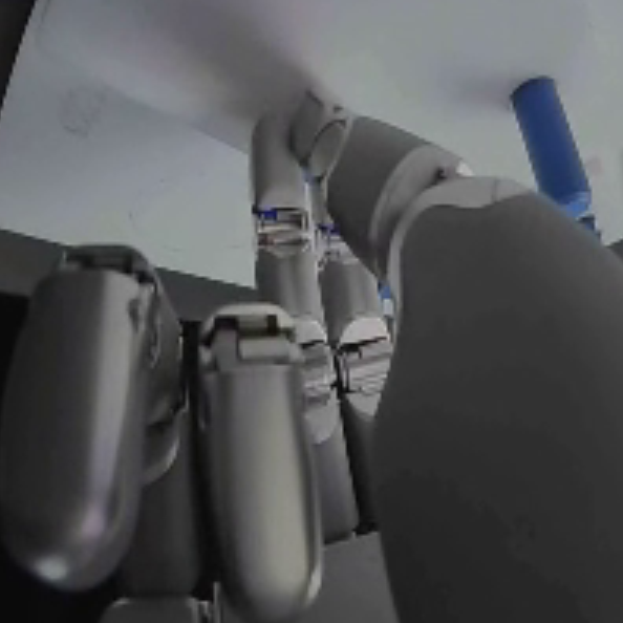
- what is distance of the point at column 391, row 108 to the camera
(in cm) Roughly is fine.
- I'd say 13cm.
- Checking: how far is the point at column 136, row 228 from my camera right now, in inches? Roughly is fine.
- Roughly 8in.
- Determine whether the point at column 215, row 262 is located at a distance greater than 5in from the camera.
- yep
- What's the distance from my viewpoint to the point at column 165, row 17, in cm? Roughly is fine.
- Depth: 9cm.
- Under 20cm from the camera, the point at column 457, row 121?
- yep
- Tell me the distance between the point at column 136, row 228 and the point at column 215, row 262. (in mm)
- It's about 53mm.
